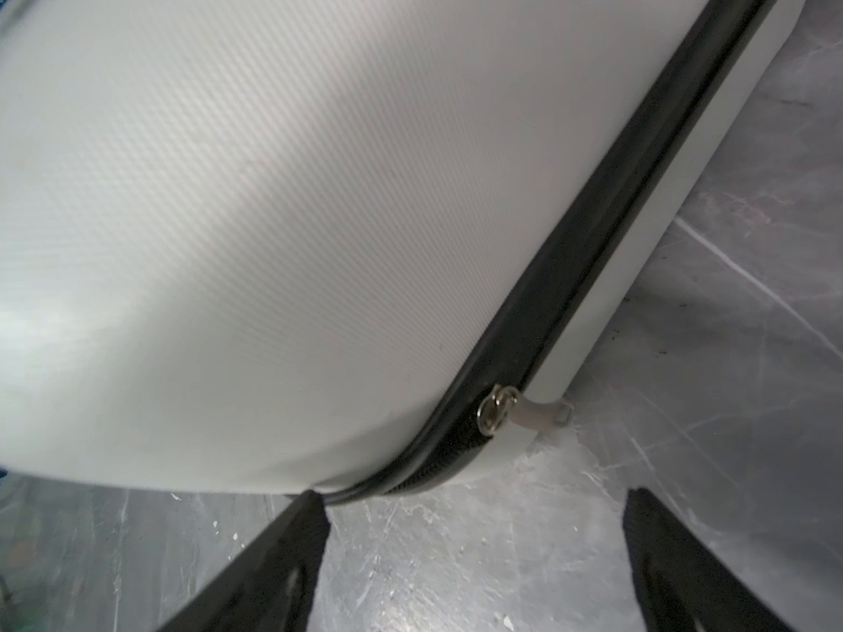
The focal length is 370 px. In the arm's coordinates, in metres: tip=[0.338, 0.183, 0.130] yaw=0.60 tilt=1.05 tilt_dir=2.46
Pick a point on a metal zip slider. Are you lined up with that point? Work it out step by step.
Metal zip slider: at (504, 404)
Spot straight below the gripper: (568, 510)
Offset right in the image: about 0.004 m
Offset up in the image: about 0.027 m
Image right, in the arm's axes = (cos(yaw), sin(yaw)) = (cos(0.60), sin(0.60)) = (0.825, 0.565)
Image up, in the arm's axes = (-sin(yaw), cos(yaw)) = (-0.565, 0.825)
Move = offset right * image right + offset up * image up = 0.004 * (0.825, 0.565) + 0.027 * (-0.565, 0.825) = (-0.012, 0.025) m
New position = tip + move = (0.338, 0.183) + (-0.012, 0.025) = (0.326, 0.208) m
Length of the move = sqrt((-0.012)^2 + 0.025^2) = 0.028 m
Lined up (within 0.02 m)? 0.028 >= 0.02, so no
